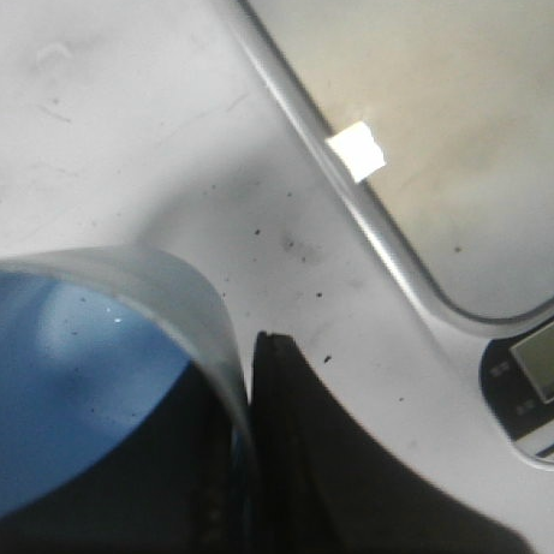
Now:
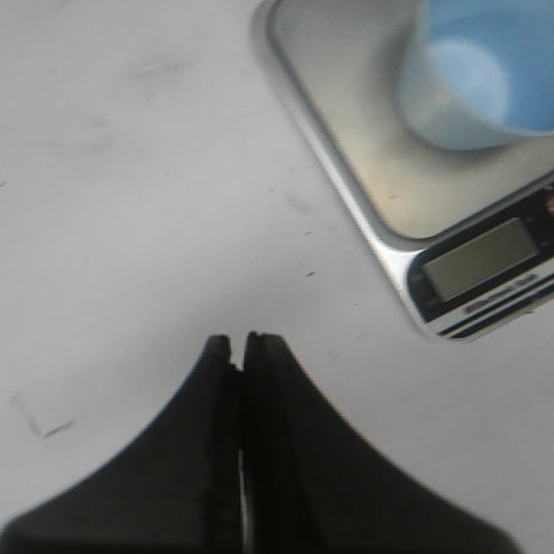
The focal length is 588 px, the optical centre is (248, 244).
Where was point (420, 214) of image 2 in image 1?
[501, 279]
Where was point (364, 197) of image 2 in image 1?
[403, 259]
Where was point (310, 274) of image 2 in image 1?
[327, 356]
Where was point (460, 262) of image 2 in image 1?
out of view
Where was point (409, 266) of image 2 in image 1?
[484, 352]
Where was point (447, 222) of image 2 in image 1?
[550, 288]
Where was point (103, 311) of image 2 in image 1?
hidden
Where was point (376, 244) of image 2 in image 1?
[428, 320]
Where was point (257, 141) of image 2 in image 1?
[225, 157]
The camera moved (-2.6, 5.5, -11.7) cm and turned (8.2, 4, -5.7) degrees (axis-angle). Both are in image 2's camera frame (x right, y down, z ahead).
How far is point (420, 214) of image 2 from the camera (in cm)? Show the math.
Same point in image 1: (501, 279)
Lens distortion: small
With the camera's turn undone = (501, 279) rotated by (-8.2, -4, 5.7) degrees = (450, 386)
Parallax in y = 386 − 214 = 172 px
Pixels from centre = 386 − 244 = 142 px
Depth = (focal length × move down − pixels from centre × move ahead) / parallax = (588 × 5.5 − 142 × (-11.7)) / 172 = (3234 − (-1661.4)) / 172 = 4895.4 / 172 = 28.5 cm
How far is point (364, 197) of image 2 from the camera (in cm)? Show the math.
Same point in image 1: (403, 259)
Lens distortion: small
With the camera's turn undone = (403, 259) rotated by (-8.2, -4, 5.7) degrees = (355, 356)
Parallax in y = 356 − 197 = 159 px
Pixels from centre = 356 − 244 = 112 px
Depth = (focal length × move down − pixels from centre × move ahead) / parallax = (588 × 5.5 − 112 × (-11.7)) / 159 = (3234 − (-1310.4)) / 159 = 4544.4 / 159 = 28.6 cm
